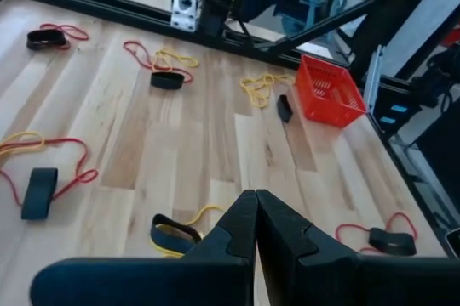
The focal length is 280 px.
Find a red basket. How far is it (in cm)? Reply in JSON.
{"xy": [324, 85], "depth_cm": 61.4}
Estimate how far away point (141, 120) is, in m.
0.388
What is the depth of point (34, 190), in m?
0.260
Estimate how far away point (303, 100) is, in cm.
53.3
